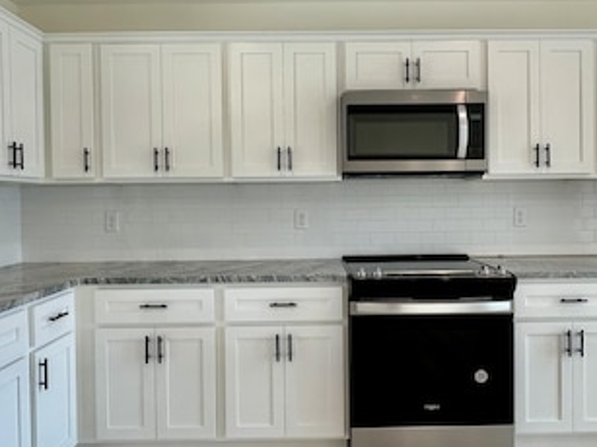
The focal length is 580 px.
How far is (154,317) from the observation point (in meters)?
2.94

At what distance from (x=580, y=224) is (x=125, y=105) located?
2.81 meters

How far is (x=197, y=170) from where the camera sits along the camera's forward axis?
10.7 ft

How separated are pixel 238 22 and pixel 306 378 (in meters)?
2.14

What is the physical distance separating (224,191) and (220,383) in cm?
119

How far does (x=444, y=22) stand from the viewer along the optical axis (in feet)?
11.4

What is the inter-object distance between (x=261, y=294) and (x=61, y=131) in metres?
1.47

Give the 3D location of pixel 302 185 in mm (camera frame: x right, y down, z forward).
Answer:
(30, -237, 3538)

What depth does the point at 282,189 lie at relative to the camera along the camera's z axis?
140 inches

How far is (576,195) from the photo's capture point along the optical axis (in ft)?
11.5

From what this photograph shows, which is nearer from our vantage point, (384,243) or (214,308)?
(214,308)

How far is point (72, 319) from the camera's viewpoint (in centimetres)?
291

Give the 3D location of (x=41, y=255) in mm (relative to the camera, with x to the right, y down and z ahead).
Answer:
(-1570, 192, 3626)

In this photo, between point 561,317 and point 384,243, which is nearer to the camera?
point 561,317

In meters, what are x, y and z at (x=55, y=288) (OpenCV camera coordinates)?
(-1.11, 0.29, 2.70)

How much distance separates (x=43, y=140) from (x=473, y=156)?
2.37 metres

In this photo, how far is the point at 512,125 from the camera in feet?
10.4

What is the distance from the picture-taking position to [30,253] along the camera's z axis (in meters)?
3.63

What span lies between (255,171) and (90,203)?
1101 mm

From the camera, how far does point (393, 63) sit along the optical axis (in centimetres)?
318
